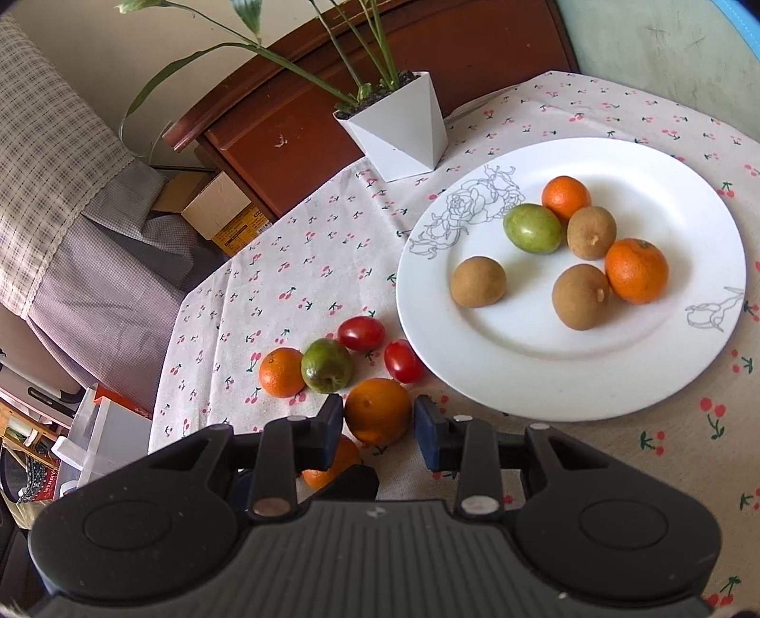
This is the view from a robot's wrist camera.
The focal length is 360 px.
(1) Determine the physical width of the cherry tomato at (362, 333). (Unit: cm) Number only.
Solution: 2.8
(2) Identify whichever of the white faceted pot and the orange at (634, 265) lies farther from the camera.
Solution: white faceted pot
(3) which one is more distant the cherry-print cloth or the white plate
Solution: cherry-print cloth
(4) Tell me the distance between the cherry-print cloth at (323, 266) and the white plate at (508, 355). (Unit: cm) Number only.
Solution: 18.6
